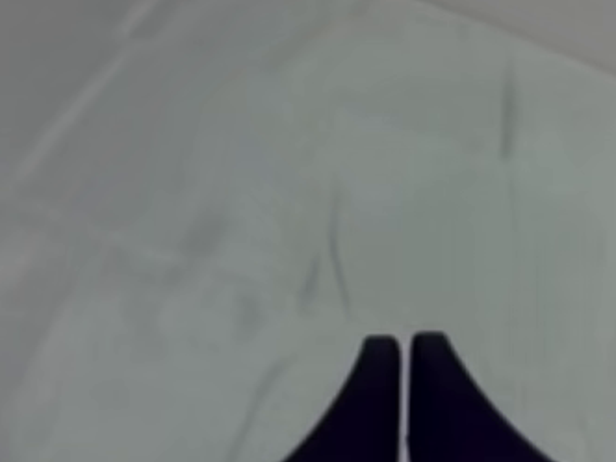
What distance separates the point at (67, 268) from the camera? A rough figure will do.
The camera is 363 millimetres from the point at (67, 268).
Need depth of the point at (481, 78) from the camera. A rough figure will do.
It's 568 millimetres away.
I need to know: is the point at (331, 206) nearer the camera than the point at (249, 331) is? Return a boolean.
False
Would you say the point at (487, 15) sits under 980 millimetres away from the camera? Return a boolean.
True
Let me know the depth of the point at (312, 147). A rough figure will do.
Somewhere near 464 millimetres.
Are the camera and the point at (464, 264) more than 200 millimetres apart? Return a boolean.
True
